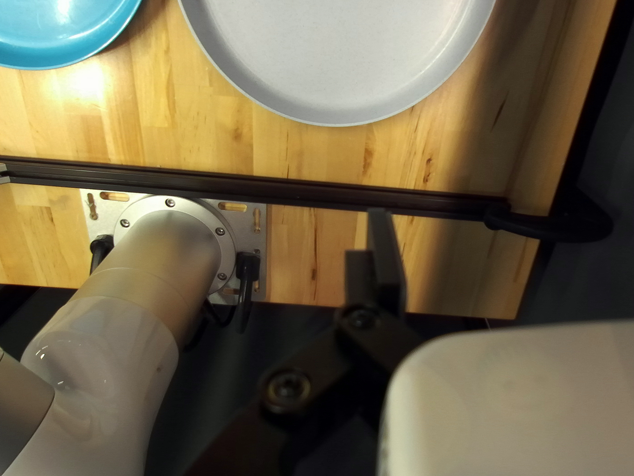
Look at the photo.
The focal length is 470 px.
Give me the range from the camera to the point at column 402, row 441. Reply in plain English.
Seen from the camera, the point at column 402, row 441 lies at a depth of 66 millimetres.
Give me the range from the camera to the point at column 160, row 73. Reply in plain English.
Seen from the camera, the point at column 160, row 73 lies at a depth of 416 millimetres.
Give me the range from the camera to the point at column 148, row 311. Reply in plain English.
Seen from the camera, the point at column 148, row 311 lies at a depth of 346 millimetres.
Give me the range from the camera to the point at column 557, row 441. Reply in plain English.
Seen from the camera, the point at column 557, row 441 lies at a depth of 60 millimetres.
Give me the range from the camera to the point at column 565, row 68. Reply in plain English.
Seen from the camera, the point at column 565, row 68 lies at a depth of 395 millimetres.
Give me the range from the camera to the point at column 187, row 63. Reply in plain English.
Seen from the camera, the point at column 187, row 63 lies at a depth of 411 millimetres.
